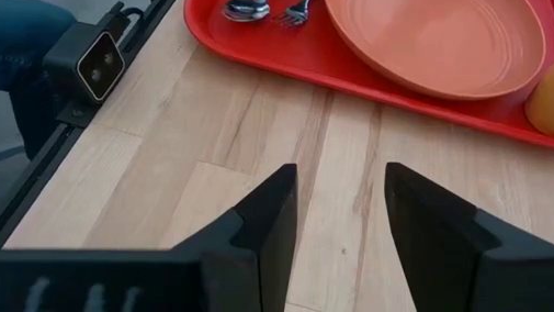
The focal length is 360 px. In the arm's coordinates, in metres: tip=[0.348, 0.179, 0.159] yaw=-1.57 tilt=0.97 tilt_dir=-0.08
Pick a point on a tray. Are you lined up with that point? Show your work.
Tray: pixel (305, 53)
Spot straight below the gripper: (294, 279)
Error right in the picture ~ 0.006 m
Error up in the picture ~ 0.204 m
Picture right, in the arm's axes = (cos(yaw), sin(yaw)) = (cos(-1.57), sin(-1.57)) = (0.001, -1.000)
Picture up, in the arm's axes = (-sin(yaw), cos(yaw)) = (1.000, 0.001)
Move = error right * picture right + error up * picture up = 0.006 * (0.001, -1.000) + 0.204 * (1.000, 0.001) = (0.204, -0.006) m
Goal = tip + move = (0.348, 0.179) + (0.204, -0.006) = (0.552, 0.173) m
Length of the move = sqrt(0.204**2 + (-0.006)**2) = 0.204 m
Lined up (within 0.02 m)? 0.204 >= 0.02, so no
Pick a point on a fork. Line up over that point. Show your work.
Fork: pixel (295, 15)
Spot straight below the gripper: (294, 279)
Error right in the picture ~ -0.005 m
Error up in the picture ~ 0.249 m
Picture right, in the arm's axes = (cos(yaw), sin(yaw)) = (cos(-1.57), sin(-1.57)) = (0.001, -1.000)
Picture up, in the arm's axes = (-sin(yaw), cos(yaw)) = (1.000, 0.001)
Move = error right * picture right + error up * picture up = -0.005 * (0.001, -1.000) + 0.249 * (1.000, 0.001) = (0.249, 0.005) m
Goal = tip + move = (0.348, 0.179) + (0.249, 0.005) = (0.597, 0.184) m
Length of the move = sqrt(0.249**2 + 0.005**2) = 0.249 m
Already lined up (within 0.02 m)? 0.249 >= 0.02, so no
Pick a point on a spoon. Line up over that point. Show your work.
Spoon: pixel (244, 9)
Spot straight below the gripper: (294, 279)
Error right in the picture ~ -0.056 m
Error up in the picture ~ 0.234 m
Picture right, in the arm's axes = (cos(yaw), sin(yaw)) = (cos(-1.57), sin(-1.57)) = (0.001, -1.000)
Picture up, in the arm's axes = (-sin(yaw), cos(yaw)) = (1.000, 0.001)
Move = error right * picture right + error up * picture up = -0.056 * (0.001, -1.000) + 0.234 * (1.000, 0.001) = (0.234, 0.056) m
Goal = tip + move = (0.348, 0.179) + (0.234, 0.056) = (0.582, 0.235) m
Length of the move = sqrt(0.234**2 + 0.056**2) = 0.241 m
Already lined up (within 0.02 m)? 0.241 >= 0.02, so no
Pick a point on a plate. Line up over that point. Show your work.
Plate: pixel (437, 21)
Spot straight below the gripper: (294, 279)
Error right in the picture ~ 0.154 m
Error up in the picture ~ 0.268 m
Picture right, in the arm's axes = (cos(yaw), sin(yaw)) = (cos(-1.57), sin(-1.57)) = (0.001, -1.000)
Picture up, in the arm's axes = (-sin(yaw), cos(yaw)) = (1.000, 0.001)
Move = error right * picture right + error up * picture up = 0.154 * (0.001, -1.000) + 0.268 * (1.000, 0.001) = (0.268, -0.154) m
Goal = tip + move = (0.348, 0.179) + (0.268, -0.154) = (0.616, 0.025) m
Length of the move = sqrt(0.268**2 + (-0.154)**2) = 0.309 m
Already lined up (within 0.02 m)? 0.309 >= 0.02, so no
